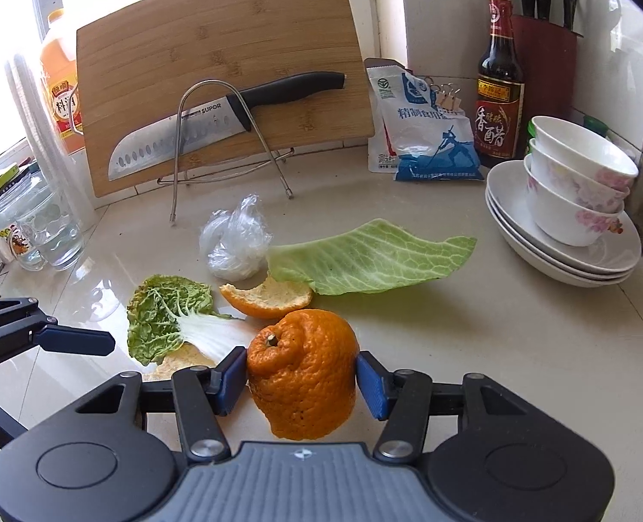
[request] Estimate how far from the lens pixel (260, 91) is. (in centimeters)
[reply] 30.6
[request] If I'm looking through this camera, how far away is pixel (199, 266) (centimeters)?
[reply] 29.1
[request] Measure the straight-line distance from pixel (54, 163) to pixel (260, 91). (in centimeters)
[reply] 30.0
